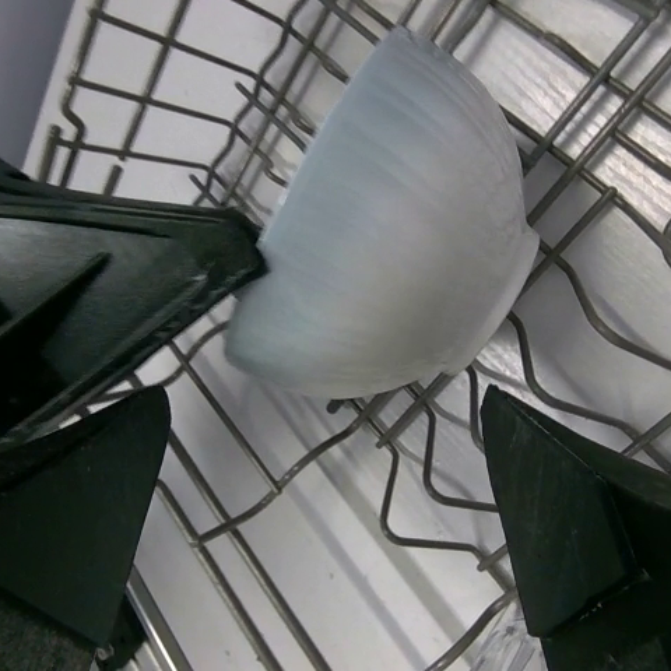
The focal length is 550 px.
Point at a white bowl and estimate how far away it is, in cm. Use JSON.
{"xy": [397, 245], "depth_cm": 12.4}
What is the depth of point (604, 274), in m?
0.205
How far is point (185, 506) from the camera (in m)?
0.369
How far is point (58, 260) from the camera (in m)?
0.133
